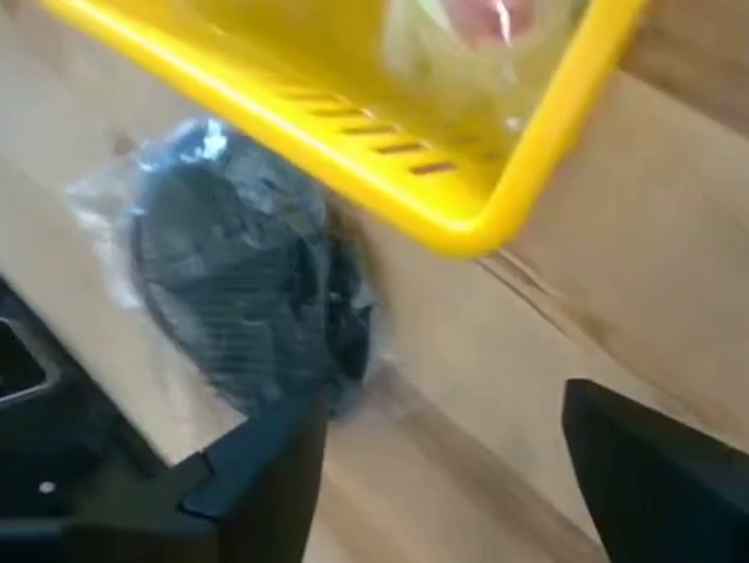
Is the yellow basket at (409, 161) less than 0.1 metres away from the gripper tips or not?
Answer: Yes
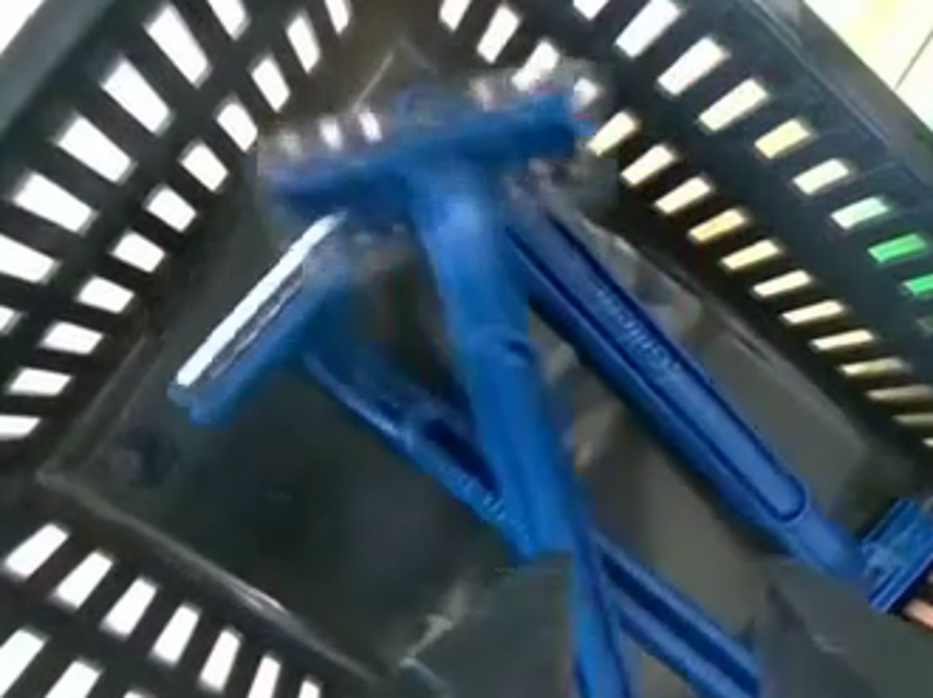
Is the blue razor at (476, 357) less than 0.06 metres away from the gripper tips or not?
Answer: Yes
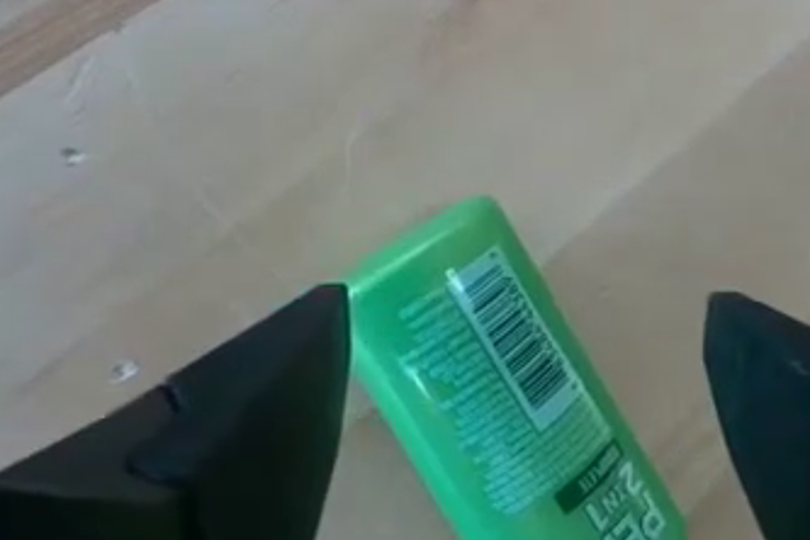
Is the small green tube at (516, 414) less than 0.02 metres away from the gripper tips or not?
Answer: No
